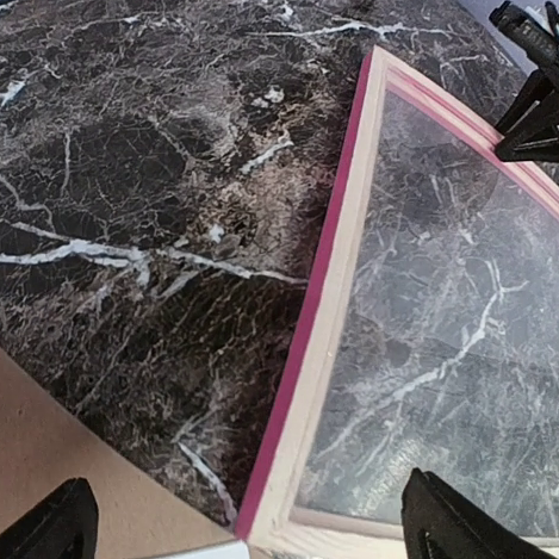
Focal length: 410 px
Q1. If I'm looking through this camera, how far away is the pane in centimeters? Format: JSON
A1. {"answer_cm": 22.7}

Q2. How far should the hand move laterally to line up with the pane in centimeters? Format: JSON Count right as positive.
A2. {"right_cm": 14.8}

